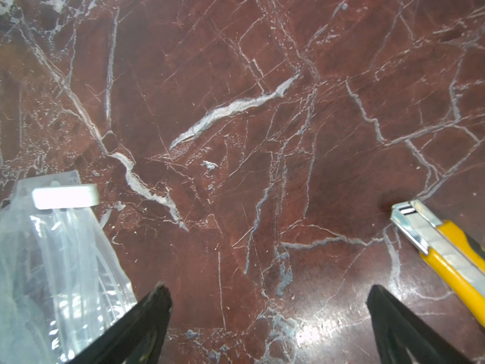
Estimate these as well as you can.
1.7 centimetres forward along the gripper axis — would that still leave it short of the yellow utility knife? (Y/N) Y
Looking at this frame, should the TCP go left to align with the yellow utility knife? (Y/N) N
